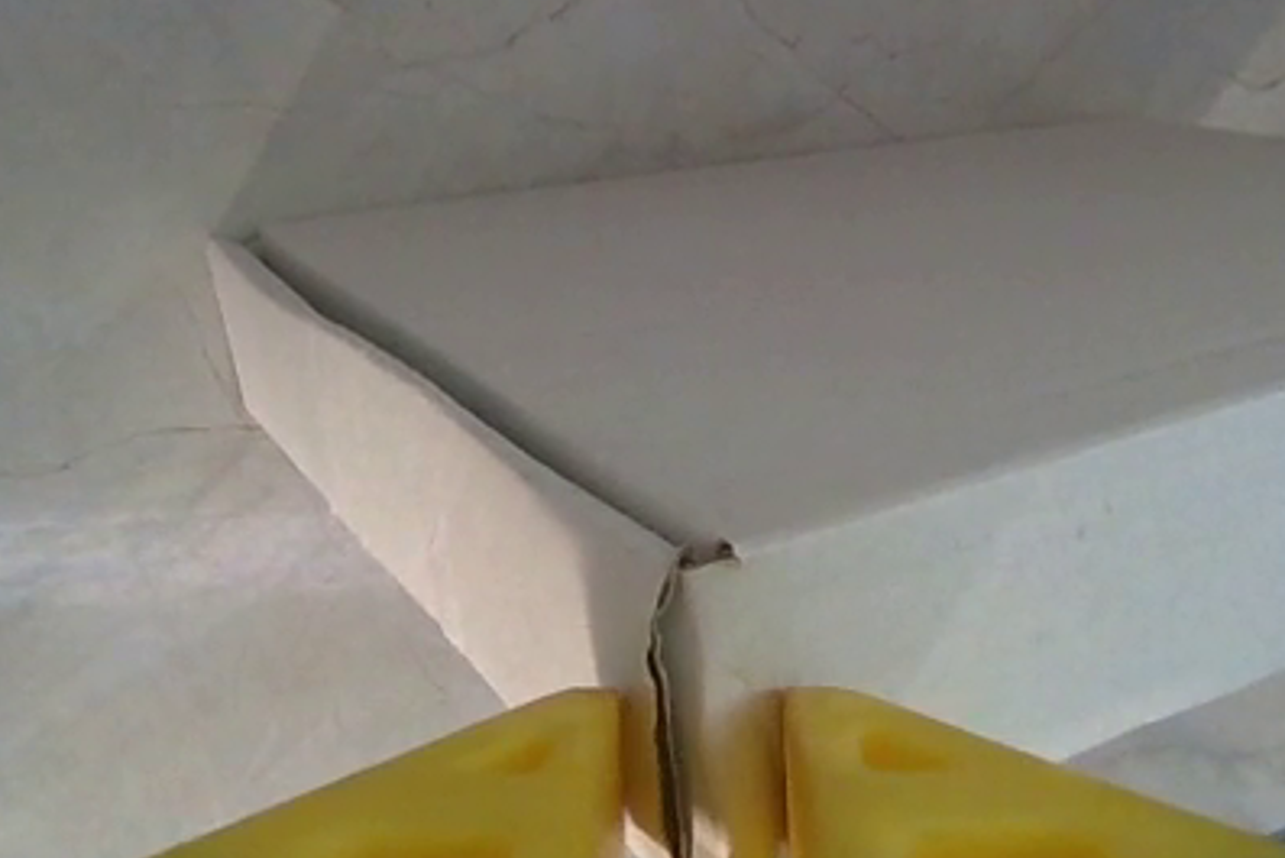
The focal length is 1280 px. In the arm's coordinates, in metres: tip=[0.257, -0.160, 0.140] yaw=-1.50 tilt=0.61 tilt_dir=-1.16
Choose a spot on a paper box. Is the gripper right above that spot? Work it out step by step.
Paper box: at (1027, 435)
Spot straight below the gripper: (701, 757)
Gap right in the image ≈ 0.033 m
Gap up in the image ≈ 0.017 m
Image right, in the arm's axes = (cos(yaw), sin(yaw)) = (cos(-1.50), sin(-1.50)) = (0.071, -0.997)
Image up, in the arm's axes = (-sin(yaw), cos(yaw)) = (0.997, 0.071)
Move = gap right · image right + gap up · image up = 0.033 · (0.071, -0.997) + 0.017 · (0.997, 0.071) = (0.019, -0.032) m
Goal = tip + move = (0.257, -0.160) + (0.019, -0.032) = (0.276, -0.192) m
Distance to move = √(0.019² + (-0.032)²) = 0.037 m
Lined up (within 0.02 m)? 0.037 ≥ 0.02, so no
